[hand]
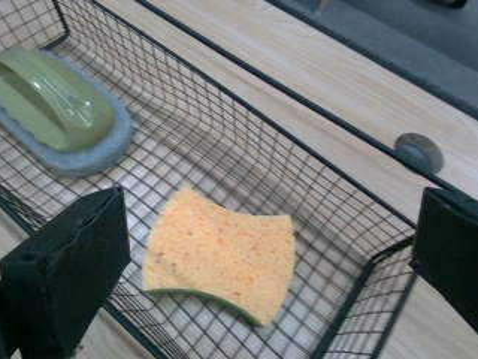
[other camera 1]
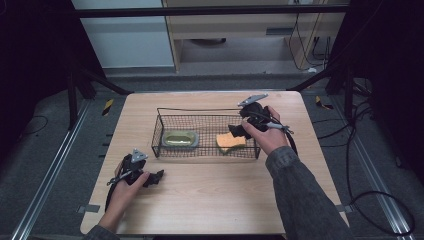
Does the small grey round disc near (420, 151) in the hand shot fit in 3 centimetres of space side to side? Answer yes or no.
No
